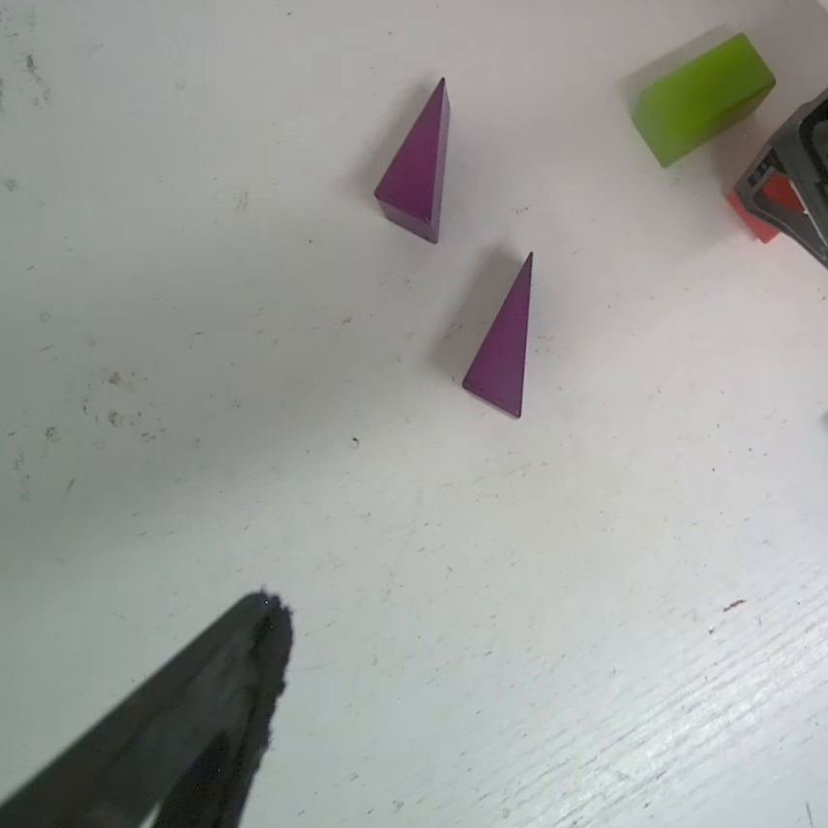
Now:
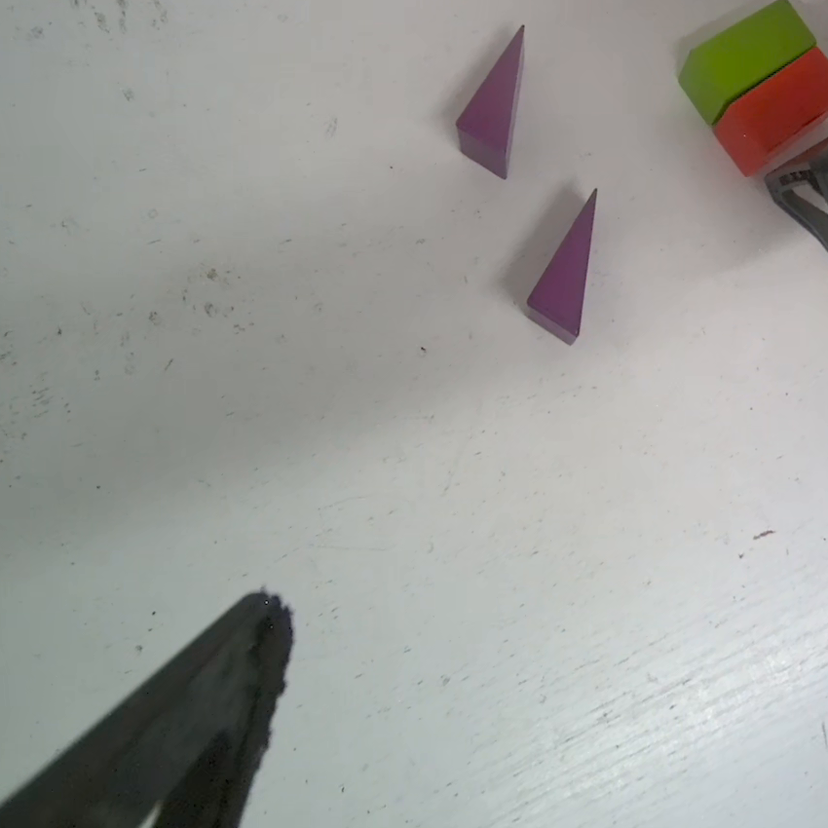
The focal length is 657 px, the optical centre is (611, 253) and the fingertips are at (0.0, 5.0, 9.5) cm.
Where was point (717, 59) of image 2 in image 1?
[669, 98]
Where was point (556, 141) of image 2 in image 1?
[489, 198]
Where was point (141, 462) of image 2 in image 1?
[44, 598]
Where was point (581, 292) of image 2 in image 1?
[522, 361]
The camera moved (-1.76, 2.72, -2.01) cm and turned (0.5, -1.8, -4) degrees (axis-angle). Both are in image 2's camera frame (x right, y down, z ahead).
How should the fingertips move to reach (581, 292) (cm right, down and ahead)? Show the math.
In image 1: (522, 361)
Lens distortion: small
With the camera's turn undone = (522, 361) rotated by (-0.5, 1.8, 4) degrees = (535, 361)
Disparity in y = 361 - 292 = 69 px
Pixels from centre = 361 - 253 = 108 px
Depth = (focal length × move down - pixels from centre × move ahead) / disparity = (657 × 2.72 - 108 × (-2.01)) / 69 = (1787.04 - (-217.08)) / 69 = 2004.12 / 69 = 29.0 cm
Right of the camera = (x - centre x) × depth / focal length = (581 - 611) × 29.0 / 657 = -1.3 cm
Down from the camera = (y - centre y) × depth / focal length = (292 - 253) × 29.0 / 657 = 1.7 cm
Offset = (right, down, depth) - fingertips = (-1.3, 1.7, 29.0) - (0.0, 5.0, 9.5) = (-1.3, -3.3, 19.5) cm
Would the fingertips close on that exact spot? no
